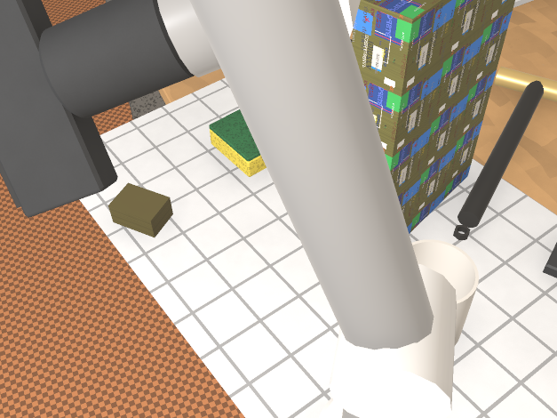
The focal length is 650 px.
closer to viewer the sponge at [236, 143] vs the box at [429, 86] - The box.
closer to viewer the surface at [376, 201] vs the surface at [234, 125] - The surface at [376, 201].
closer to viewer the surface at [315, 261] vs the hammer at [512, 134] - The surface at [315, 261].
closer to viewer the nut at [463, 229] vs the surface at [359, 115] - The surface at [359, 115].
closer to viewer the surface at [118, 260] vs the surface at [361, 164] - The surface at [361, 164].
